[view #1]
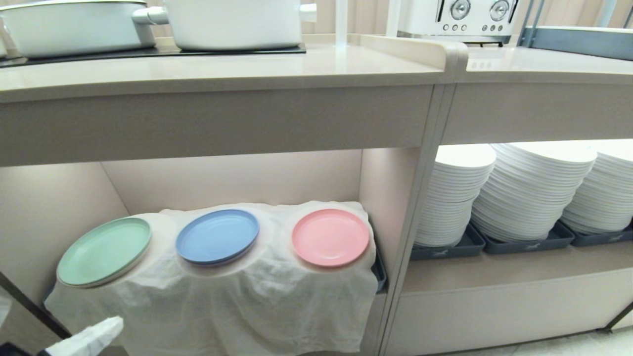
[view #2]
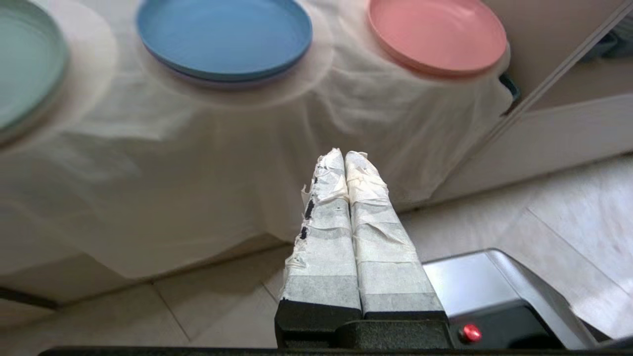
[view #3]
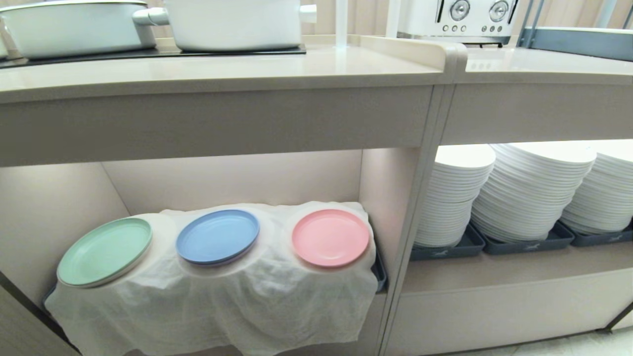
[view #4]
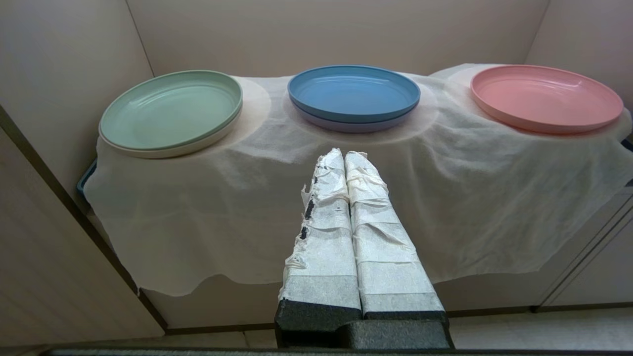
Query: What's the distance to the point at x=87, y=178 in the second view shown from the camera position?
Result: Around 12.2 in.
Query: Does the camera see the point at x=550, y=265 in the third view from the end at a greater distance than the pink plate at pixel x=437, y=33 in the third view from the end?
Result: yes
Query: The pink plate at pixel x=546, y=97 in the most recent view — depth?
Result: The depth is 19.7 in.
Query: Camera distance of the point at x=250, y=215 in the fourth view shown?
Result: 16.4 in or so.
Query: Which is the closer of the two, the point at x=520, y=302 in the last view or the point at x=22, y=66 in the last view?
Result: The point at x=22, y=66 in the last view sits closer.
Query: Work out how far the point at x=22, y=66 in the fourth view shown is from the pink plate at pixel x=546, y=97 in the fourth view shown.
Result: It comes to 27.7 in.
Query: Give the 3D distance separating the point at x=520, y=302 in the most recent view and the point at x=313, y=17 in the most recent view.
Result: Around 28.9 in.
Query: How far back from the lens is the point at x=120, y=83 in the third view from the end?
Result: About 13.2 in from the camera.
